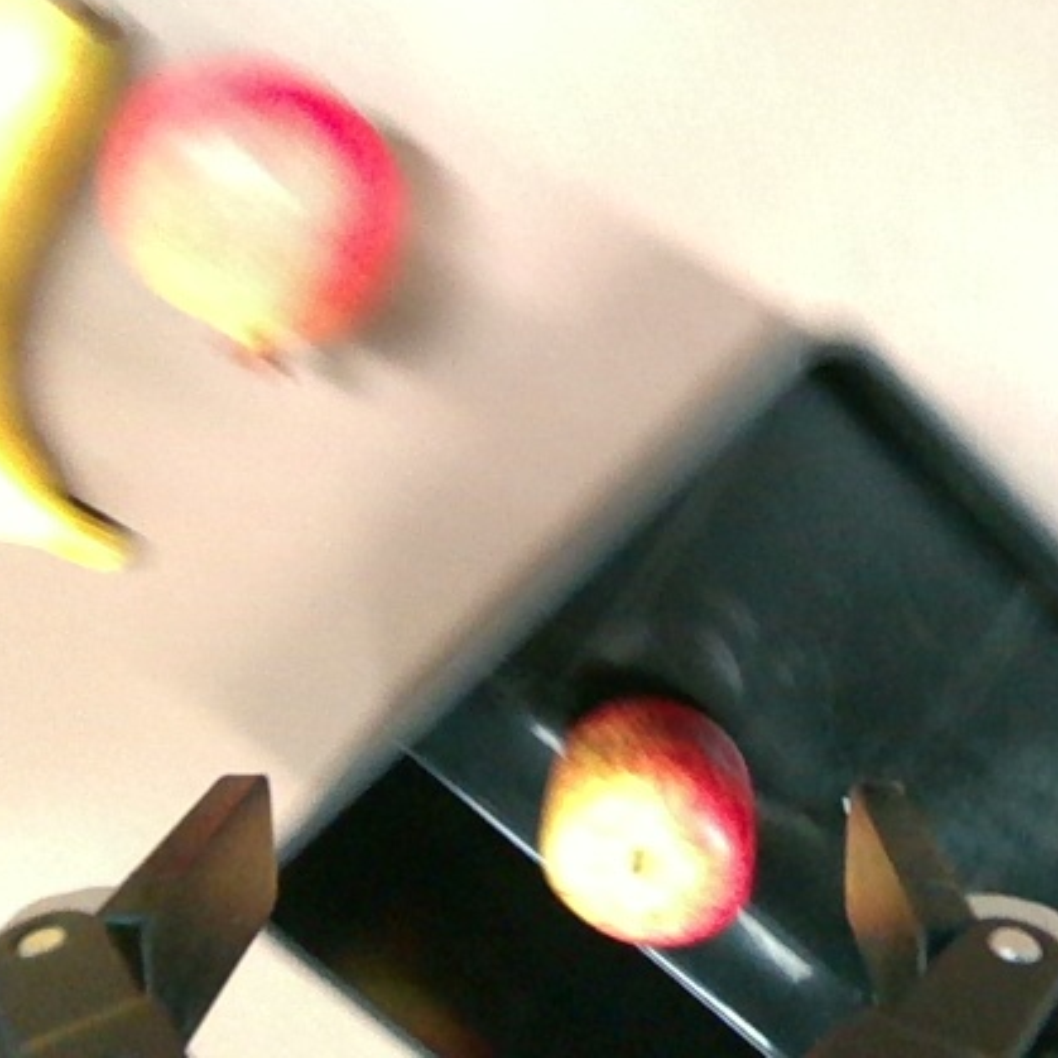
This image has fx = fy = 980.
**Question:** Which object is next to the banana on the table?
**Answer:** A red and pale yellow fruit.

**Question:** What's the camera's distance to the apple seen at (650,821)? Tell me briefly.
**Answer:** 11.5 inches, roughly.

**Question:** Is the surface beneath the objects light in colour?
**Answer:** Yes, it is light.

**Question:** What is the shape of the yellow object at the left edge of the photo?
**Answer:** It is long and curved, with a narrow tapered end.

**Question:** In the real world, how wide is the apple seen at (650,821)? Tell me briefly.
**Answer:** I'd estimate 2.7 inches.

